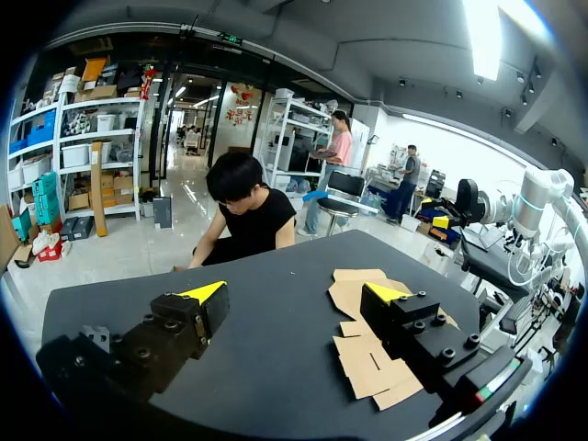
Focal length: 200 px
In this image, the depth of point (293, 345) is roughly 0.3 metres.
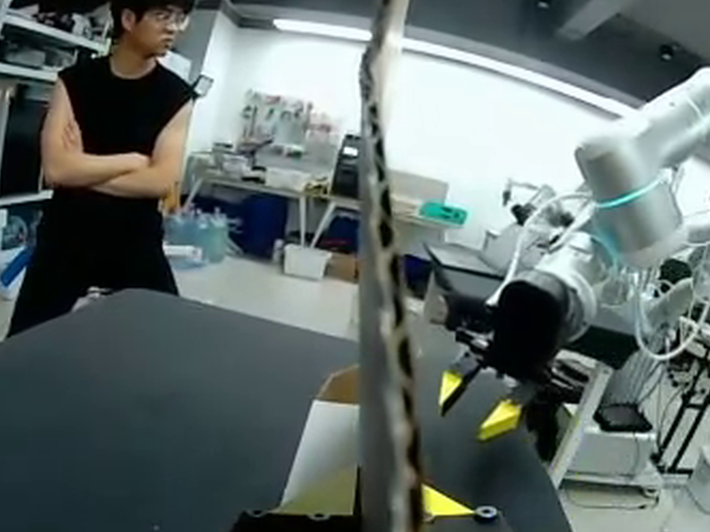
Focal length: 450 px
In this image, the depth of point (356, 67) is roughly 4.6 metres.
